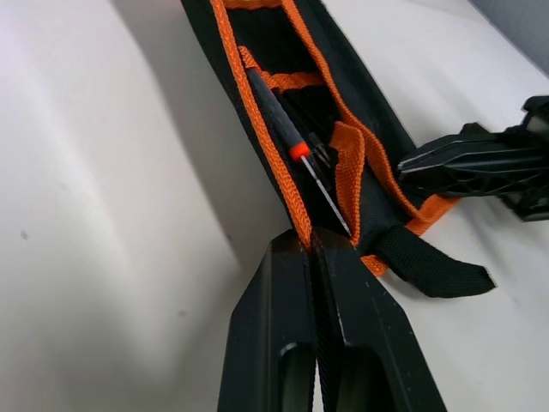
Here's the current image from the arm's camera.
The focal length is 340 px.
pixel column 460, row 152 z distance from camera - 169 mm
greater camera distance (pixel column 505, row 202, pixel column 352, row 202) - Pixel column 505, row 202
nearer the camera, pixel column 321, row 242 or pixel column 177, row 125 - Pixel column 321, row 242
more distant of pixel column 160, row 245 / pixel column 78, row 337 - Pixel column 160, row 245
